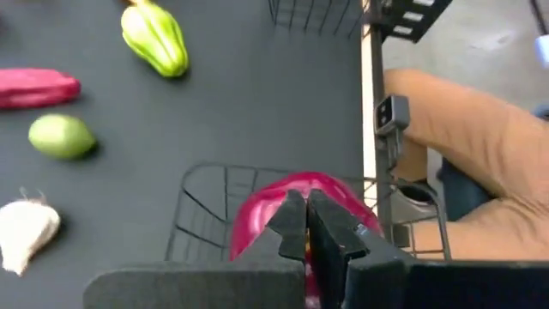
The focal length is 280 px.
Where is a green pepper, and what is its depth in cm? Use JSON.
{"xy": [151, 30], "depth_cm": 35.6}
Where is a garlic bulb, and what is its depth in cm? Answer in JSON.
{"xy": [29, 219], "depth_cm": 26.7}
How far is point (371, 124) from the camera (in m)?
0.423
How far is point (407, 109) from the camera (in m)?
0.379
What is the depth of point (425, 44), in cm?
158.3
